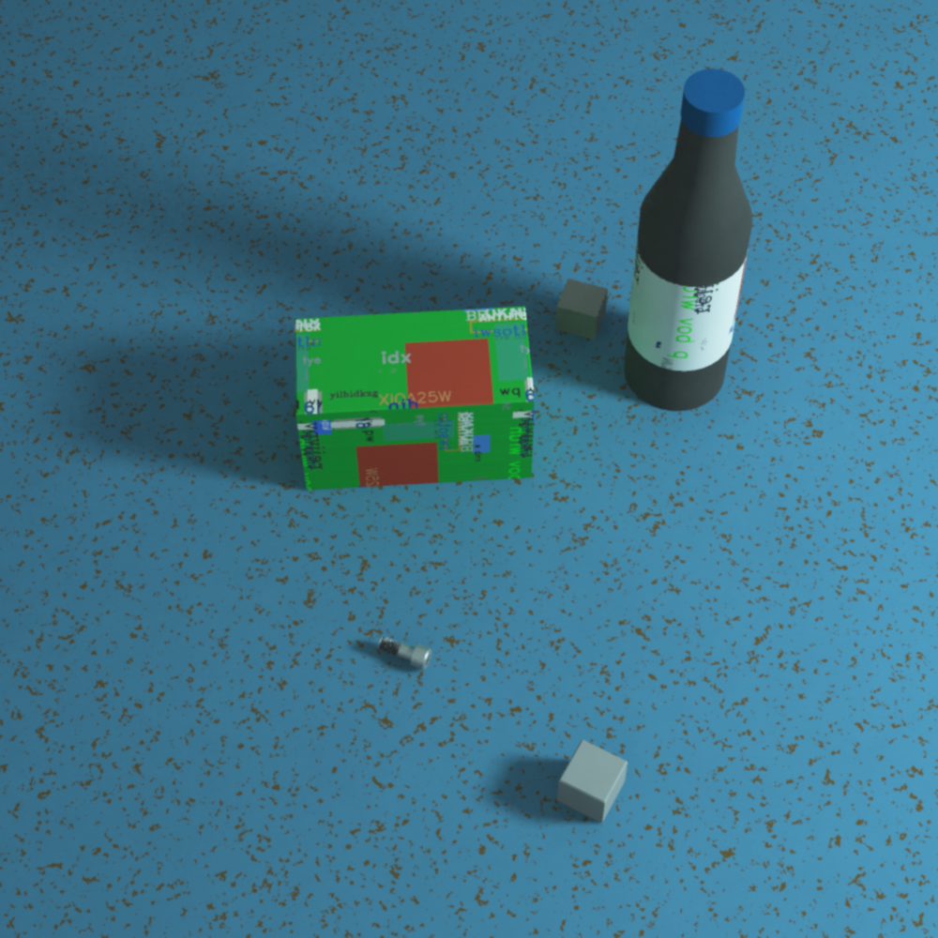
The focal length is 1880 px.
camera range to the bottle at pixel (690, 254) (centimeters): 98
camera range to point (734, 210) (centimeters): 98
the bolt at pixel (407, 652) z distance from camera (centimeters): 100
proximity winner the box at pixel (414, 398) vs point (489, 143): box at pixel (414, 398)
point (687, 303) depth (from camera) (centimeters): 102
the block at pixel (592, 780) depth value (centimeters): 94
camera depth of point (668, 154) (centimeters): 121
